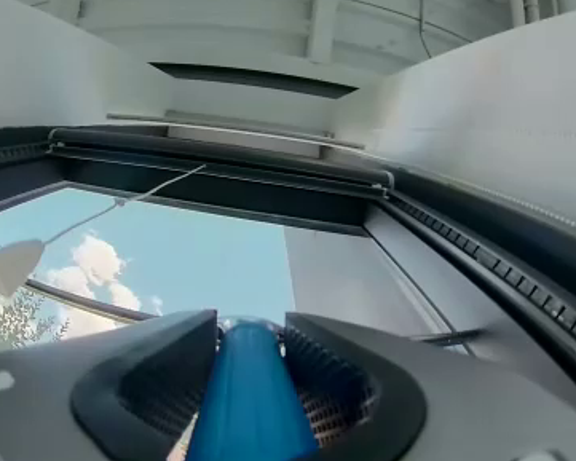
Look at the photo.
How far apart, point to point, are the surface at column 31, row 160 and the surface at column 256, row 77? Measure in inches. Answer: About 42.2 in apart.
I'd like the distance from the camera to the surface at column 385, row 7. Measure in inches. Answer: Close to 41.9 in.
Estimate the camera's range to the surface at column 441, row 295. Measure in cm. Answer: The depth is 24.6 cm.
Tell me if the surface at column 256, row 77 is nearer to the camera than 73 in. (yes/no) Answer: yes
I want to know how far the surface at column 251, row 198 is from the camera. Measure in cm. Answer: Depth: 40.6 cm.
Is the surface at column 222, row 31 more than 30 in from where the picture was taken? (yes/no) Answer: yes
